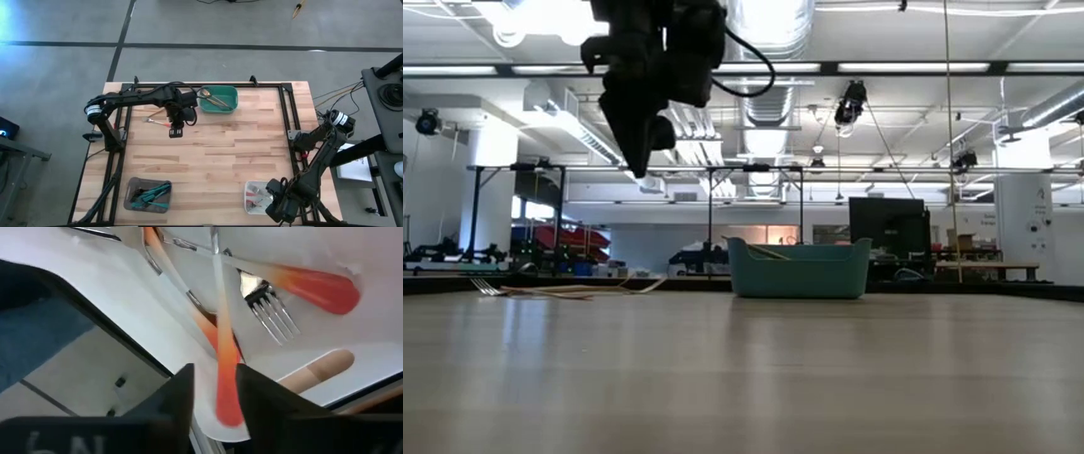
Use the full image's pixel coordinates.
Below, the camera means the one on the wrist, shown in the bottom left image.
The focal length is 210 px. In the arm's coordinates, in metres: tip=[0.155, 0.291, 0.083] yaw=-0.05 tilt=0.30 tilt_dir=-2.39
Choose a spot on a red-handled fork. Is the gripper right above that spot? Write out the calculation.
Red-handled fork: at (296, 290)
Where the gripper would land: (232, 315)
Error right in the image ≈ 0.044 m
Error up in the image ≈ 0.024 m
Image right, in the arm's axes = (cos(yaw), sin(yaw)) = (cos(-0.05), sin(-0.05)) = (0.999, -0.050)
Image up, in the arm's axes = (-sin(yaw), cos(yaw)) = (0.050, 0.999)
Move = error right * image right + error up * image up = 0.044 * (0.999, -0.050) + 0.024 * (0.050, 0.999) = (0.045, 0.022) m
New position = tip + move = (0.155, 0.291) + (0.045, 0.022) = (0.200, 0.313) m
Length of the move = sqrt(0.045^2 + 0.022^2) = 0.050 m
Lined up (within 0.02 m)? 0.050 >= 0.02, so no
